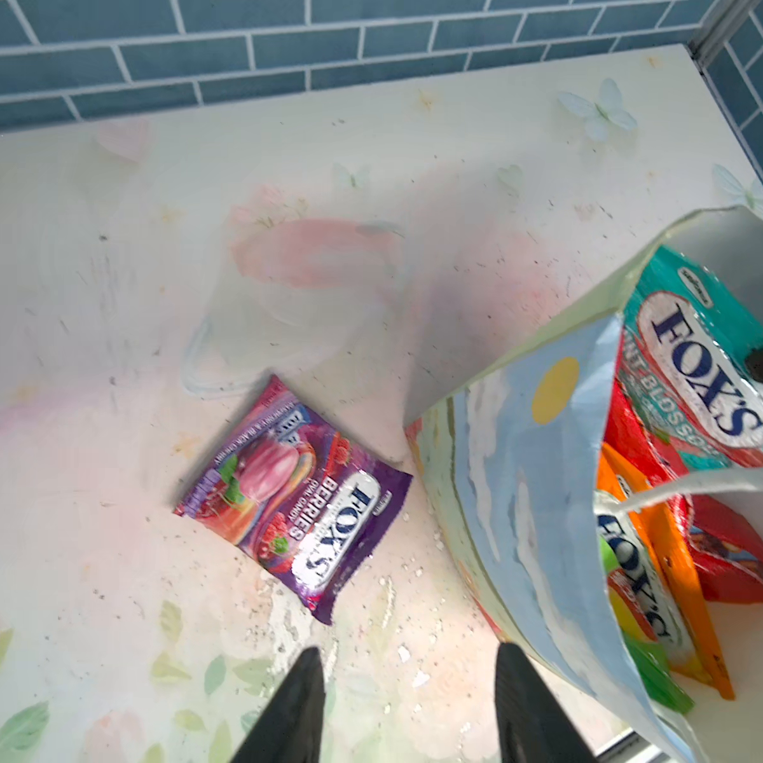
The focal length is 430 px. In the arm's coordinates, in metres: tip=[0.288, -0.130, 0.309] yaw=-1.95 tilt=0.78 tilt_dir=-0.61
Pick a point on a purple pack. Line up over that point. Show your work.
Purple pack: pixel (294, 494)
Where the gripper would land: (329, 582)
Offset right in the picture: about -0.032 m
Offset up in the picture: about 0.065 m
Picture right, in the arm's axes = (cos(yaw), sin(yaw)) = (cos(-1.95), sin(-1.95)) = (-0.370, -0.929)
Picture up, in the arm's axes = (-sin(yaw), cos(yaw)) = (0.929, -0.370)
Move = offset right * picture right + offset up * picture up = -0.032 * (-0.370, -0.929) + 0.065 * (0.929, -0.370) = (0.072, 0.006) m
Goal = tip + move = (0.288, -0.130) + (0.072, 0.006) = (0.360, -0.124) m
Distance to move = sqrt(0.072^2 + 0.006^2) = 0.072 m
Lined up before the move (within 0.02 m)? 0.072 >= 0.02, so no
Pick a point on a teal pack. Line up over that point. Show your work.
Teal pack: pixel (727, 419)
Where the gripper would land: (329, 582)
Offset right in the picture: about 0.198 m
Offset up in the picture: about 0.084 m
Picture right, in the arm's axes = (cos(yaw), sin(yaw)) = (cos(-1.95), sin(-1.95)) = (-0.370, -0.929)
Picture up, in the arm's axes = (-sin(yaw), cos(yaw)) = (0.929, -0.370)
Move = offset right * picture right + offset up * picture up = 0.198 * (-0.370, -0.929) + 0.084 * (0.929, -0.370) = (0.005, -0.215) m
Goal = tip + move = (0.288, -0.130) + (0.005, -0.215) = (0.293, -0.345) m
Distance to move = sqrt(0.005^2 + (-0.215)^2) = 0.215 m
Lined up before the move (within 0.02 m)? 0.215 >= 0.02, so no
